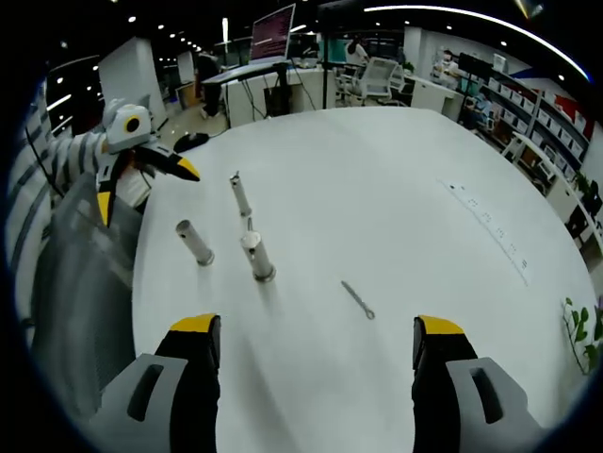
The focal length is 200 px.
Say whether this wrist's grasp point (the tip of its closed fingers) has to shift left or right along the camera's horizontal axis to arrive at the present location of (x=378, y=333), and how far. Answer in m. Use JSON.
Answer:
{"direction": "right", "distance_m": 0.063}

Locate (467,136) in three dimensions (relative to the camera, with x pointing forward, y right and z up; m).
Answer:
(0.561, 0.643, 0.390)

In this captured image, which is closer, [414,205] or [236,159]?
[414,205]

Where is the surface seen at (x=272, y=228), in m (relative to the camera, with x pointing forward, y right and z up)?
(0.261, -0.050, 0.003)

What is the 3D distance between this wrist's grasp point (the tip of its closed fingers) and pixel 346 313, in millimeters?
74

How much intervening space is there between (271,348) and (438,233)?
10.42 inches

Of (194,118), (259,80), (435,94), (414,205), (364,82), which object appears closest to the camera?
(414,205)

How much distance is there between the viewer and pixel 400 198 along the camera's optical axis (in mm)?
297

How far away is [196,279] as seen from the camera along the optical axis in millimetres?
212

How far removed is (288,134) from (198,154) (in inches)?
9.24

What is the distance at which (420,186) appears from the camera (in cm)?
32.0

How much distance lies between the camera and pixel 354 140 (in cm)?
42.8

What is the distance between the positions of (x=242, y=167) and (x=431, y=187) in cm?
36.5

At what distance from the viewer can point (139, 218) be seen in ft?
0.934

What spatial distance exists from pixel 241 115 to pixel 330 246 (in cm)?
202.1

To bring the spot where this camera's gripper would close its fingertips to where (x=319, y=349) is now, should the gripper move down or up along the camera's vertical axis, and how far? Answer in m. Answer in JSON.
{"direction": "down", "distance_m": 0.050}

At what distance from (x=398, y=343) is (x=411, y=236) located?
14.5cm

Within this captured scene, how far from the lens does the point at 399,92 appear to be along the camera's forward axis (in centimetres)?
255.2

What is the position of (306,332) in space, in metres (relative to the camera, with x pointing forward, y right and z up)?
(0.177, -0.004, -0.098)

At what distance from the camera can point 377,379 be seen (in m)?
0.143

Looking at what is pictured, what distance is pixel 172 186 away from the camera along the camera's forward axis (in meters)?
0.338

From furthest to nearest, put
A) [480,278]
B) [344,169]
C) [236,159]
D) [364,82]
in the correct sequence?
[364,82], [236,159], [344,169], [480,278]

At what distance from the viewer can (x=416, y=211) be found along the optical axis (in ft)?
0.915

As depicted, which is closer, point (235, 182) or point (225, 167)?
point (235, 182)

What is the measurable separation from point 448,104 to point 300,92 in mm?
2674

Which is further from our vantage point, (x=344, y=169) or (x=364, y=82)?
(x=364, y=82)

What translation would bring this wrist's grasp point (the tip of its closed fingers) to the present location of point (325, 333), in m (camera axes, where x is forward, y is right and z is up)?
(0.051, 0.010, -0.037)
